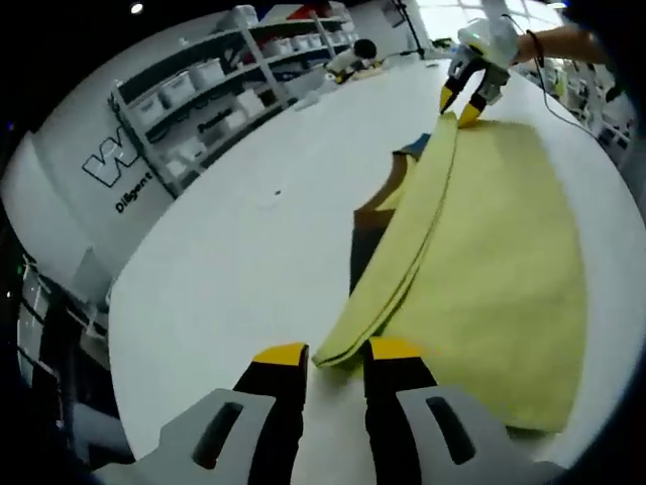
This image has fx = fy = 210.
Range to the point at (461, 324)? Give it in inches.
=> 4.1 in
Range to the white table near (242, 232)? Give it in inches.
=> 10.9 in
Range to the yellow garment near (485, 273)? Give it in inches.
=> 4.5 in
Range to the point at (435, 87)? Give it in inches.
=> 17.9 in
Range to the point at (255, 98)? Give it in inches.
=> 73.7 in
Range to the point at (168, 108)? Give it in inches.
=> 48.4 in
